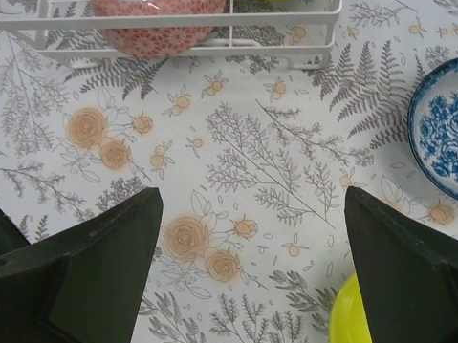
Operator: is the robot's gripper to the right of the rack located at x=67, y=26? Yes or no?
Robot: Yes
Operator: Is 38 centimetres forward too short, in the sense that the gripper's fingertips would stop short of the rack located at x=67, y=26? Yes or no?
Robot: No
